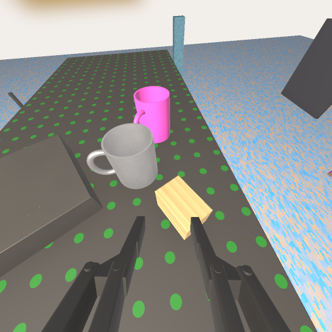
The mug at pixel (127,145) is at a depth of 27.7cm.
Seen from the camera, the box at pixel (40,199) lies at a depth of 20.8cm.
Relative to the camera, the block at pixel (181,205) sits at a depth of 18.8cm.
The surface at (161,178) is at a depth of 27.9cm.
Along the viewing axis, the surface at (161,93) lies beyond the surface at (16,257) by 12.3cm.
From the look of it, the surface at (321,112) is 150.8cm from the camera.
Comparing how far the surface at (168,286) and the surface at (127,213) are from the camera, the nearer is the surface at (168,286).
